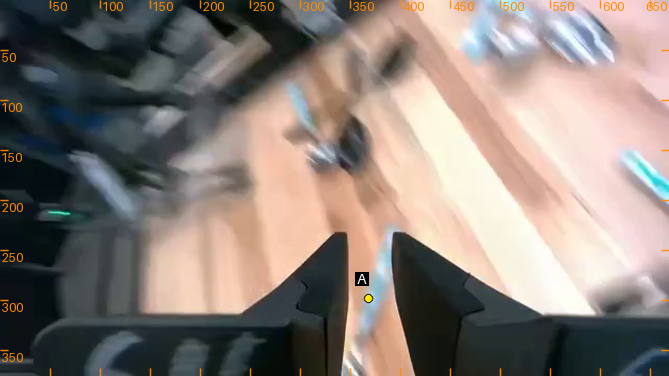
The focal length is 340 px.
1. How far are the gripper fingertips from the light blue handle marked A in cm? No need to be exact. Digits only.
23
